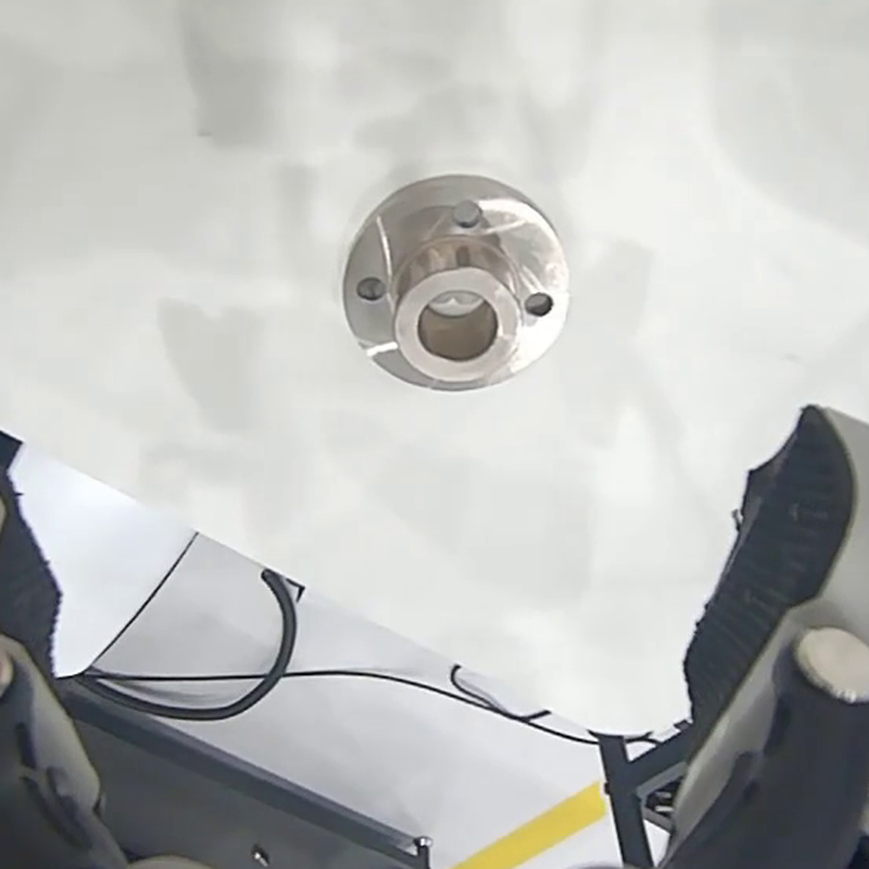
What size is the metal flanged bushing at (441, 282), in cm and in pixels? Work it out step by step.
Actual size ~ 5.6 cm
Edge pixels: (343, 282), (566, 282)
Size in the image = 566 - 343 = 223 px
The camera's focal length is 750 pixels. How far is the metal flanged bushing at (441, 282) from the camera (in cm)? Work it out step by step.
Depth = focal length * actual size / size in the image = 750 * 5.6 / 223 = 18.8 cm
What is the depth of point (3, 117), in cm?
17.1
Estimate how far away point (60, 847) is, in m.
0.065
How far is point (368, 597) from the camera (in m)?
0.266
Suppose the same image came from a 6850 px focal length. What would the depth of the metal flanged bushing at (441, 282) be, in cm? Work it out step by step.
Depth = focal length * actual size / size in the image = 6850 * 5.6 / 223 = 172.0 cm
